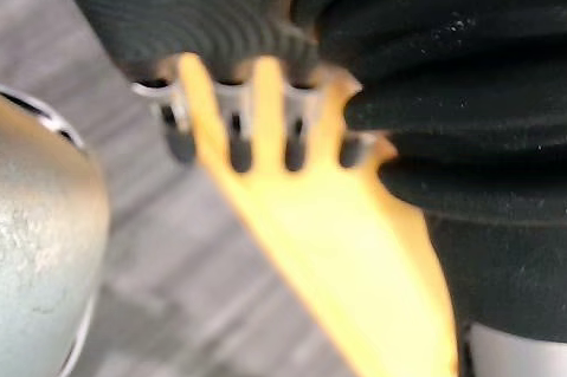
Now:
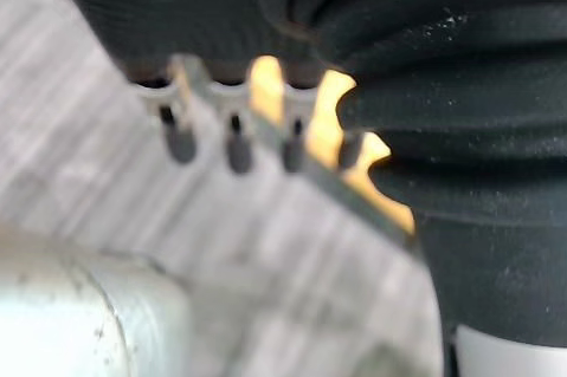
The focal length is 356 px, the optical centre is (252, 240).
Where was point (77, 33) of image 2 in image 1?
[60, 14]
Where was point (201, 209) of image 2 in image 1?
[135, 235]
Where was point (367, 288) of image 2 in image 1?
[276, 352]
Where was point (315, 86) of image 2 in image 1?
on the gripper
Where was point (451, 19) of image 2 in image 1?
on the gripper
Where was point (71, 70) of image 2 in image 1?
[40, 51]
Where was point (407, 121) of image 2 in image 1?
on the gripper
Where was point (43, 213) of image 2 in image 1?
out of view
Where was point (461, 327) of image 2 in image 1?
on the gripper
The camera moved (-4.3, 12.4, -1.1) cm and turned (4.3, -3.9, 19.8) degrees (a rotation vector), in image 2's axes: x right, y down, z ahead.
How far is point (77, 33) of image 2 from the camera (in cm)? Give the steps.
Same point in image 1: (60, 14)
Lens distortion: small
Corrected for the turn = (60, 14) rotated by (-4.3, 3.9, -19.8) degrees = (41, 124)
Disparity in y = 124 - 33 = 91 px
Pixels from centre = 124 - 240 = -116 px
Depth = (focal length × move down - pixels from centre × move ahead) / disparity = (356 × 12.4 - (-116) × (-1.1)) / 91 = (4414.4 - 127.6) / 91 = 4286.8 / 91 = 47.1 cm
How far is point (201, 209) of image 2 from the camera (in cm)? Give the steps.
Same point in image 1: (135, 235)
Lens distortion: small
Corrected for the turn = (135, 235) rotated by (-4.3, 3.9, -19.8) degrees = (170, 296)
Disparity in y = 296 - 209 = 87 px
Pixels from centre = 296 - 240 = 56 px
Depth = (focal length × move down - pixels from centre × move ahead) / disparity = (356 × 12.4 - 56 × (-1.1)) / 87 = (4414.4 - (-61.6)) / 87 = 4476 / 87 = 51.4 cm
